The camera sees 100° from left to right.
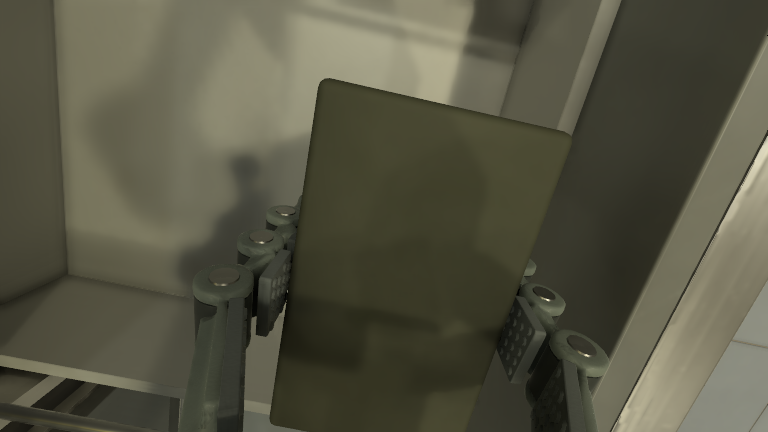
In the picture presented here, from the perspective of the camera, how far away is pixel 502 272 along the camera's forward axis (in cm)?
10.1

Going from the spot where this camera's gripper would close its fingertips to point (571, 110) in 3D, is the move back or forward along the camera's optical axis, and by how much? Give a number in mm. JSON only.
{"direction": "forward", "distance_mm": 68}

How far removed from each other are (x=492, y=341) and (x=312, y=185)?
0.08m

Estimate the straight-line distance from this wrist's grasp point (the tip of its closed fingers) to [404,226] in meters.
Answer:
0.05

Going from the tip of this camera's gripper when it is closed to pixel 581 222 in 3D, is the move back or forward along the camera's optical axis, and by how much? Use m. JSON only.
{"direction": "forward", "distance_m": 0.044}

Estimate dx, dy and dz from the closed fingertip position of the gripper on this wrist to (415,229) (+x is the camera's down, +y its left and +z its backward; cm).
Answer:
(-1.0, -0.3, 5.1)

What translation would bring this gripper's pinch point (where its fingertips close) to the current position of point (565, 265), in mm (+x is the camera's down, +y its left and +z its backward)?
(16, -106, -50)

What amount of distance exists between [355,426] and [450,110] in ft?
0.38

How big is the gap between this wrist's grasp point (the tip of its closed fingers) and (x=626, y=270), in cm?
11.0

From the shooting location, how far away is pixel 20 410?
239 millimetres

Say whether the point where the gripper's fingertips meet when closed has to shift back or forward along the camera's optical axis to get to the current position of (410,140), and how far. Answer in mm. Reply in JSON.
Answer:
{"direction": "back", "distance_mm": 58}

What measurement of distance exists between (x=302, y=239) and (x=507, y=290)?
0.07 meters

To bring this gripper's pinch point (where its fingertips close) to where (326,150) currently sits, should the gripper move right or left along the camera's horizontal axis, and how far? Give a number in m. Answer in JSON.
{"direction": "left", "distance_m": 0.023}

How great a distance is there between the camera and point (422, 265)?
101 mm

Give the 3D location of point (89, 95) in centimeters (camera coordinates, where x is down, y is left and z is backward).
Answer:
(-12.8, 31.2, -34.1)

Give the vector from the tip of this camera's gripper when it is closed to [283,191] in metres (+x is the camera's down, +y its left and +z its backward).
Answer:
(-0.042, 0.121, -0.217)

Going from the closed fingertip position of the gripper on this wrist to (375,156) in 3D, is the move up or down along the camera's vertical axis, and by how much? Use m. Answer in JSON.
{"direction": "up", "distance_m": 0.031}

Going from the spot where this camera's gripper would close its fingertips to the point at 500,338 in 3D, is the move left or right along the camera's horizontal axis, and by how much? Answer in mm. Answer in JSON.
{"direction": "right", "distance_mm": 35}

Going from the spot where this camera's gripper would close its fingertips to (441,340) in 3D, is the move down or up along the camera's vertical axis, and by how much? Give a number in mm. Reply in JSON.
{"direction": "down", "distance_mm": 28}

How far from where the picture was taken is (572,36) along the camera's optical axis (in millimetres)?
226
